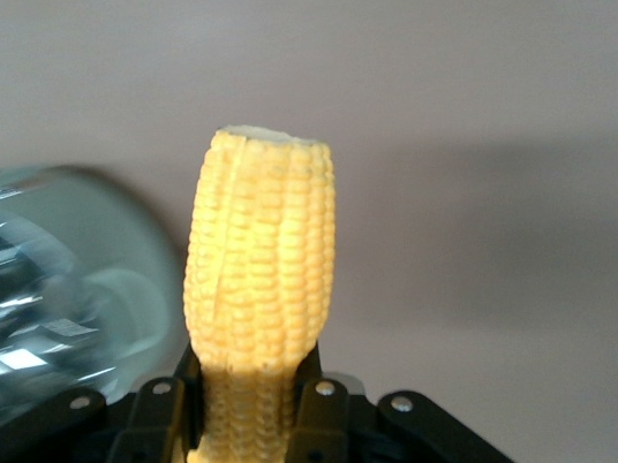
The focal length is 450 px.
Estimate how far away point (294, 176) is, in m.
0.12
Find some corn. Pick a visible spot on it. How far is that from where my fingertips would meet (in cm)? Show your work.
Where the fingertips would meet: pixel (257, 355), depth ≈ 16.4 cm
Corn: pixel (262, 240), depth ≈ 11.8 cm
Forward = object depth - fingertip depth = 11.8 - 16.4 = -4.6 cm
Right of the fingertips ≈ 0.4 cm
Down from the fingertips ≈ -4.7 cm
Total distance = sqrt(forward^2 + right^2 + down^2) = sqrt((-4.6)^2 + 0.4^2 + (-4.7)^2) = 6.6 cm
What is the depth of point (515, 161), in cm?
39.1
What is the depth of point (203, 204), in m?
0.12
